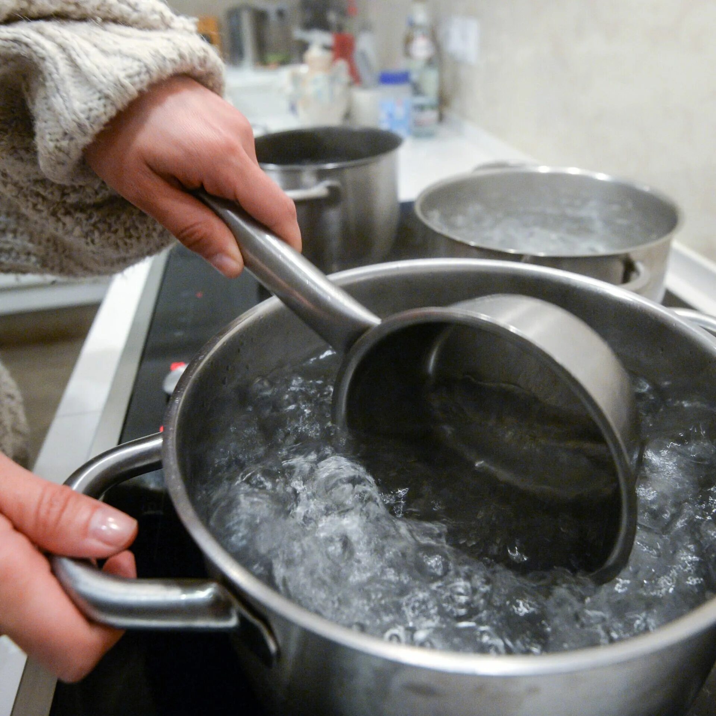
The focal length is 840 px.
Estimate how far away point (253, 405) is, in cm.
51.9
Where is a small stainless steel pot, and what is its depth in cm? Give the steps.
Pixel: (555, 199)
Edges: (420, 197), (671, 240)
Apparent span = √((671 − 420)² + (240 − 197)²) = 255 px
True span ≈ 21.5 cm
Depth = focal length × true span ÷ apparent span = 840 × 21.5 ÷ 255 = 70.8 cm
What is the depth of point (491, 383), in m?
0.530
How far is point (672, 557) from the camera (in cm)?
44.9
